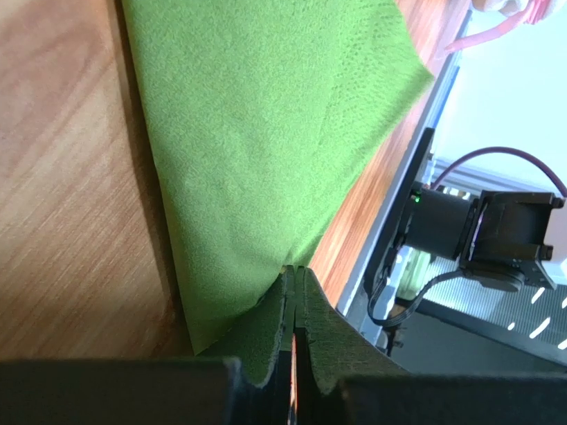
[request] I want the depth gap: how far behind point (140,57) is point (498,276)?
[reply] It's 32.6 centimeters farther away.
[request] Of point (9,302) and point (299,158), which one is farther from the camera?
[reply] Looks like point (299,158).
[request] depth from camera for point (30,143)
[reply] Maybe 5.6 centimeters.
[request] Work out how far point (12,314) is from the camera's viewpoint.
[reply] Depth: 6.1 centimeters.
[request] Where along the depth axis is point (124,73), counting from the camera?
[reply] I'd say 6.6 centimeters.
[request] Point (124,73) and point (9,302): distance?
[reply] 3.5 centimeters or so.
